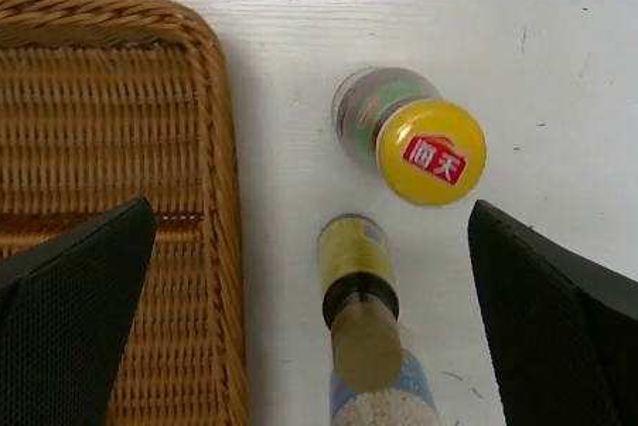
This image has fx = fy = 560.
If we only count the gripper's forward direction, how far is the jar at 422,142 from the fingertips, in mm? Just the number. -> 27
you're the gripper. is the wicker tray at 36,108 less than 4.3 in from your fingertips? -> no
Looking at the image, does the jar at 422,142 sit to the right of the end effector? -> yes
